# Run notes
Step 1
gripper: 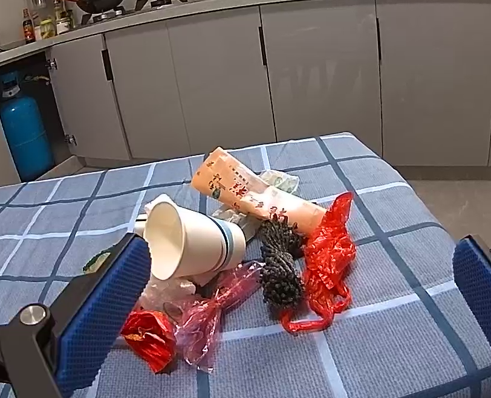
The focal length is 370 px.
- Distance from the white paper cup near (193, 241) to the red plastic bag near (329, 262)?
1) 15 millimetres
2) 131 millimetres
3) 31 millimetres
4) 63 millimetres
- 2)
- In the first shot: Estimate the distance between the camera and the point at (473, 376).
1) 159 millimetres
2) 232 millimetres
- 2)
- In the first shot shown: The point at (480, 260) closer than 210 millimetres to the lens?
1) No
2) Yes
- 2)
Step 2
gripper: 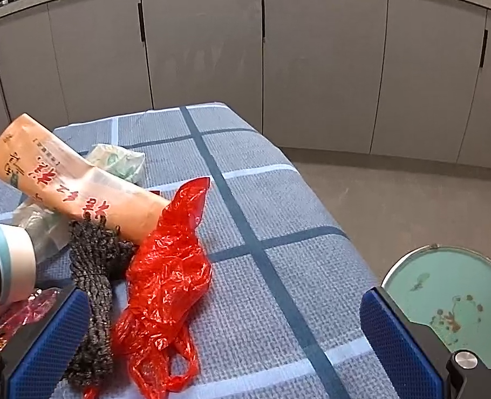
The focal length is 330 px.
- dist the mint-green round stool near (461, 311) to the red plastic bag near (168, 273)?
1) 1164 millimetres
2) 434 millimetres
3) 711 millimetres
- 2)
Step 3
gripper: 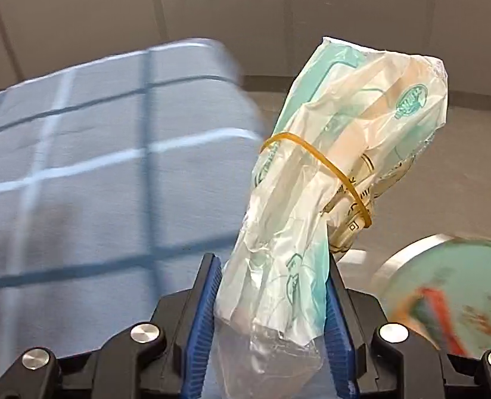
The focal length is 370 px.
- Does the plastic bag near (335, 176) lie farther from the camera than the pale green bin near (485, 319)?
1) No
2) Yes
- 1)
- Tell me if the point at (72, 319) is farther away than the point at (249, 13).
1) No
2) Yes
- 1)
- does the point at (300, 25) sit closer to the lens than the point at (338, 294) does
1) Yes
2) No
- 2)
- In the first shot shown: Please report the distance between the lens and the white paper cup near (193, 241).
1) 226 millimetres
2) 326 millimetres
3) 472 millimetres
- 2)
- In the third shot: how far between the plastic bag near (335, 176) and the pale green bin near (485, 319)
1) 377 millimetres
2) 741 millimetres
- 1)
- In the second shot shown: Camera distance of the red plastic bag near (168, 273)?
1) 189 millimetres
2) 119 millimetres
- 1)
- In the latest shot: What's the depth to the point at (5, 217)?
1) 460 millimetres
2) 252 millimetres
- 2)
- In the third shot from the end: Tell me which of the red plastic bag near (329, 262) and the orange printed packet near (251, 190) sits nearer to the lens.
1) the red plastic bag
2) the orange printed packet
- 1)
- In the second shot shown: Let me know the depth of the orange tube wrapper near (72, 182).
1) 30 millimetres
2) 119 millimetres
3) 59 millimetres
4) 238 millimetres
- 4)
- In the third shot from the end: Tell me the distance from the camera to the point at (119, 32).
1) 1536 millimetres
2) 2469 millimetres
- 1)
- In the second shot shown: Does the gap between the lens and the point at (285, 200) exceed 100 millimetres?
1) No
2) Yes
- 2)
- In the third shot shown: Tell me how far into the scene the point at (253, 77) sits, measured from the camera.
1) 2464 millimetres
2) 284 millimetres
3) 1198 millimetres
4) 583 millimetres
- 3)
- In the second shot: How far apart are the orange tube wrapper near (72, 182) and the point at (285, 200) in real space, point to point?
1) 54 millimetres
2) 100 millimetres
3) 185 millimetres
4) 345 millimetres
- 3)
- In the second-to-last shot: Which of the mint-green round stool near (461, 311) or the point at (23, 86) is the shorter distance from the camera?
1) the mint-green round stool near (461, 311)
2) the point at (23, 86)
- 1)
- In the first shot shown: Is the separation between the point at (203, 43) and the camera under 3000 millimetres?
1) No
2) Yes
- 2)
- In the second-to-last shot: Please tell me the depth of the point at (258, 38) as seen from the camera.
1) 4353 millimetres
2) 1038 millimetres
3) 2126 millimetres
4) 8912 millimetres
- 2)
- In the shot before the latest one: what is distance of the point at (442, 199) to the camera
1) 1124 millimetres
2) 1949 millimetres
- 1)
